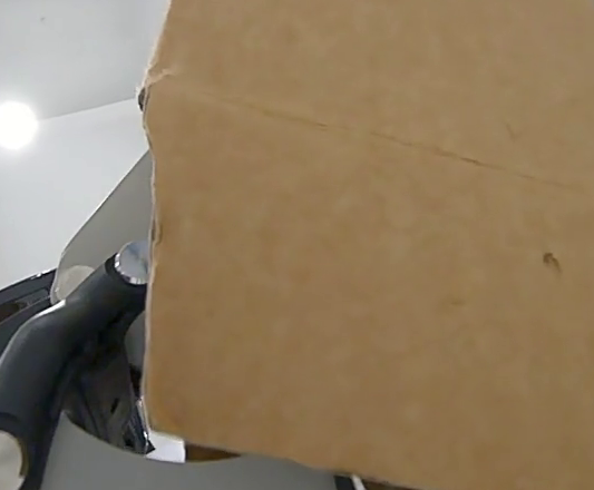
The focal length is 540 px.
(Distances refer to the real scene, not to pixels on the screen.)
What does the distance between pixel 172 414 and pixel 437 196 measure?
0.039m

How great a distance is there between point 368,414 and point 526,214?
3.3 cm

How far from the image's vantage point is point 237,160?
0.063m

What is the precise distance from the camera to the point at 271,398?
59 millimetres

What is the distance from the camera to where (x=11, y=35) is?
8.486 ft

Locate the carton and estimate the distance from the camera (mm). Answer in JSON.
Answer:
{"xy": [400, 248], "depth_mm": 67}

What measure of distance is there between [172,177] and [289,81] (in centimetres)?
2.1

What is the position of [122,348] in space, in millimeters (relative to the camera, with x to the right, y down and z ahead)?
(-28, 16, 86)

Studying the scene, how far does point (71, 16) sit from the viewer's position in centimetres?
269.9

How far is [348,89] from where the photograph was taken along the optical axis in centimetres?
7.1

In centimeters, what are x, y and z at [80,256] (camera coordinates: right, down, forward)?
(-4.1, 0.3, 9.8)

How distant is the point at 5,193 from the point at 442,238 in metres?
3.164

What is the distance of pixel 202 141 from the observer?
62 millimetres

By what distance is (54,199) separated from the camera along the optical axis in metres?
2.887

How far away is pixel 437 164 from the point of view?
7.2 centimetres
